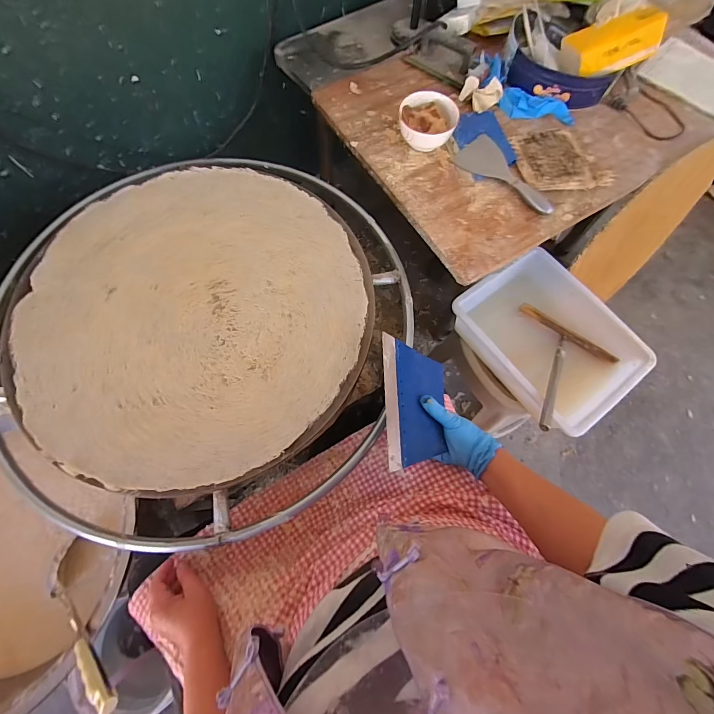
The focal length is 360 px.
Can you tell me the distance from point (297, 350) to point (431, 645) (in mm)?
427

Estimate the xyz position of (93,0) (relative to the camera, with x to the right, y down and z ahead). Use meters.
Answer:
(-0.488, -0.660, 0.669)

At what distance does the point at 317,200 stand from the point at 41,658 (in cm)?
98.4

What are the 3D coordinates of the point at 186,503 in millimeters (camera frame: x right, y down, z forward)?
(-334, 288, 712)

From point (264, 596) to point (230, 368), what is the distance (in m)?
0.33

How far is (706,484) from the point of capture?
106.9cm

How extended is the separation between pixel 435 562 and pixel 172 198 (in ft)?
2.33

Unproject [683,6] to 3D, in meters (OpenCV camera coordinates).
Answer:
(1.105, -1.183, 1.201)

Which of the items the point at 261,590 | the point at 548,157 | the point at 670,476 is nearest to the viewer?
the point at 261,590

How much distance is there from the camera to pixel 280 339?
575 mm

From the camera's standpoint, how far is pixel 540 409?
69.3 cm

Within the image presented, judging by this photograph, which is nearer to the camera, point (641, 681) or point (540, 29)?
point (641, 681)

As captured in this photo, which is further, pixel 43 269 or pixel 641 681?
pixel 43 269

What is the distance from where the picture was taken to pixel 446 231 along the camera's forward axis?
68.0cm

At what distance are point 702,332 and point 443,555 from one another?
4.995ft

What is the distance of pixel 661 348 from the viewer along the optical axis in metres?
1.27

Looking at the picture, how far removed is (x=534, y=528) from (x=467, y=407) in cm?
71.2

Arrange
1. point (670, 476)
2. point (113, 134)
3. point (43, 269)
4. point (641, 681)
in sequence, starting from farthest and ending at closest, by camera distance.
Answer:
point (670, 476) > point (113, 134) > point (43, 269) > point (641, 681)

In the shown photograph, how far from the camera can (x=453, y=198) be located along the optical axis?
70.8cm

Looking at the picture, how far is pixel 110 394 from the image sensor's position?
542 millimetres

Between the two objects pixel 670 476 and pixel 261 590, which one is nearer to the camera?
pixel 261 590

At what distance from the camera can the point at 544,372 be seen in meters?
0.82

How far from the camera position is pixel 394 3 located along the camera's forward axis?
94.4cm
